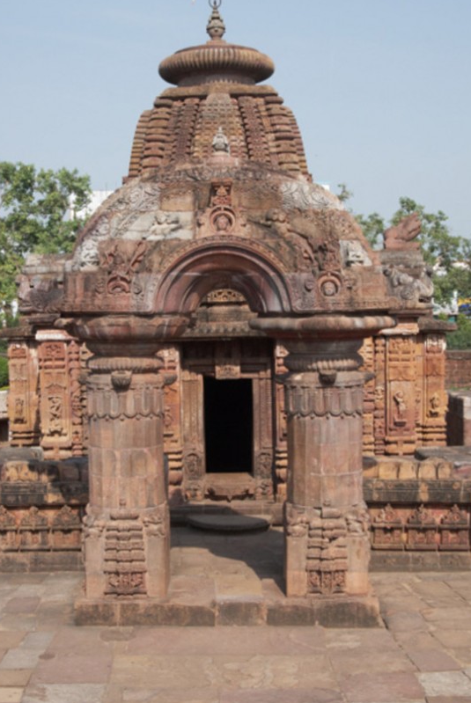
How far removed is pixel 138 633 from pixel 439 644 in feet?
8.34

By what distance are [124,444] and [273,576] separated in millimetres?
1955

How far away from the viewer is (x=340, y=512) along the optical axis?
319 inches

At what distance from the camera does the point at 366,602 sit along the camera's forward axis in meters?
7.95

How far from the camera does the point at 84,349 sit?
13.5 metres

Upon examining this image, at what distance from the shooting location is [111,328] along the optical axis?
792cm

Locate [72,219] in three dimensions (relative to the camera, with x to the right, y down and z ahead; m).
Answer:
(-7.25, -5.88, 40.21)

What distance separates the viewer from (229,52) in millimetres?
16224

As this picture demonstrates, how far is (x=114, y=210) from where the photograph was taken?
8164 millimetres

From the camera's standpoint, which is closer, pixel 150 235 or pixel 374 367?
pixel 150 235

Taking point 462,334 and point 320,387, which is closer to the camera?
point 320,387

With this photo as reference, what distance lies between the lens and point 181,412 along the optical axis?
13180 mm

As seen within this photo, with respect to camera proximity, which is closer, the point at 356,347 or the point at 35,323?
the point at 356,347

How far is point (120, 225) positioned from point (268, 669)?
395 centimetres

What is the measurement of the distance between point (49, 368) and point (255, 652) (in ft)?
24.2

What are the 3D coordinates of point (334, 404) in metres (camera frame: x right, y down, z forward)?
(0.88, 0.47, 8.10)

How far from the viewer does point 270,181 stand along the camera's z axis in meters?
8.13

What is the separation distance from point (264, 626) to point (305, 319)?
2692mm

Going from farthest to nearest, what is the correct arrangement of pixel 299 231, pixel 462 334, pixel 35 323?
pixel 462 334 → pixel 35 323 → pixel 299 231

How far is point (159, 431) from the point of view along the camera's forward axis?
8392 mm

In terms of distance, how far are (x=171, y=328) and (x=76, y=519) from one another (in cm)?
299

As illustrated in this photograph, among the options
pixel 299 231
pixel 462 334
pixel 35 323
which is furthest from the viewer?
pixel 462 334

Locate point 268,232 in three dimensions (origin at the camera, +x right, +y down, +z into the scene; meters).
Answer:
(0.29, -1.05, 7.99)
